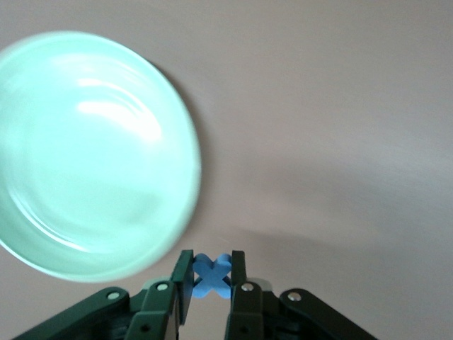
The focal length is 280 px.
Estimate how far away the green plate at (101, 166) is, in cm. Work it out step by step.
Real size ~ 19.2 cm
Opposite edges: (100, 37), (100, 280)
Size in pixels = 280 - 37 = 243 px
Depth = focal length * real size / size in pixels = 280 * 19.2 / 243 = 22.1 cm
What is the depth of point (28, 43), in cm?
20.8
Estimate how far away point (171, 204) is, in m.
0.229
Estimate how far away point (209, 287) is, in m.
0.150
